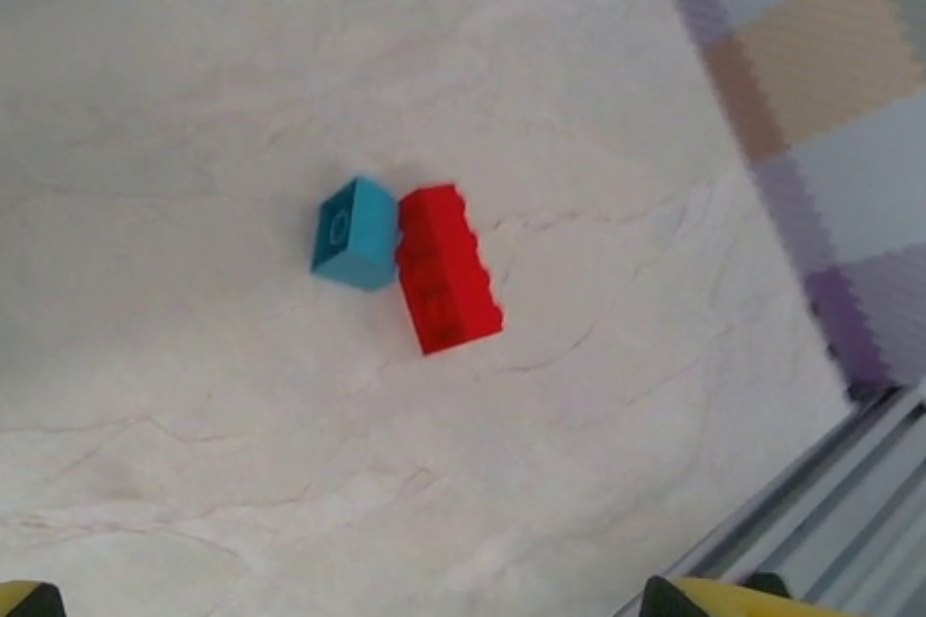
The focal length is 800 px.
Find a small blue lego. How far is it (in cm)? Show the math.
Location: (354, 243)
Opposite edges: (351, 283), (367, 179)
Apparent size = sqrt((367 - 351)^2 + (283 - 179)^2) = 105 px
True size: about 4.1 cm
Depth = focal length * true size / apparent size = 800 * 4.1 / 105 = 31.2 cm
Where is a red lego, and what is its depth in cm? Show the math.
Location: (453, 310)
Opposite edges: (415, 190), (465, 340)
Apparent size = sqrt((465 - 415)^2 + (340 - 190)^2) = 158 px
True size: about 6.2 cm
Depth = focal length * true size / apparent size = 800 * 6.2 / 158 = 31.4 cm
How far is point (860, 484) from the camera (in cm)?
46.4
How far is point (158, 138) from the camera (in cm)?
29.5
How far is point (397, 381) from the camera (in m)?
0.322
